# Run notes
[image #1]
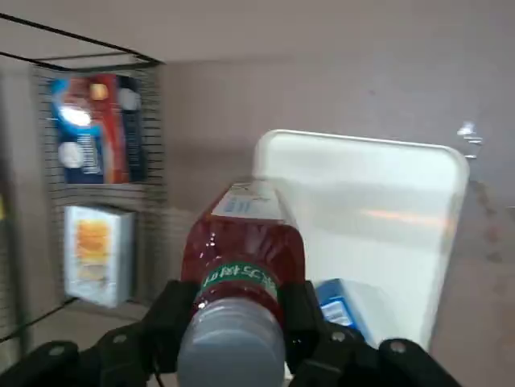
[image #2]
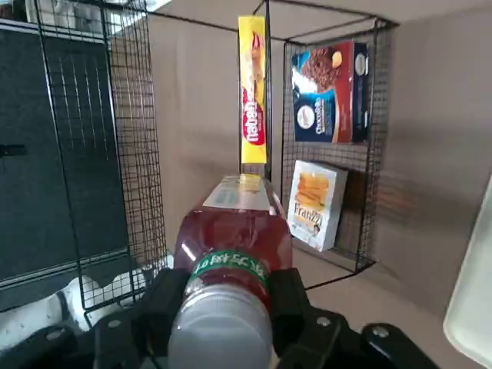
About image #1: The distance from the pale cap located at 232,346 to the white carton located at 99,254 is 473mm.
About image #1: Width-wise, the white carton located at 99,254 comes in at 115mm.
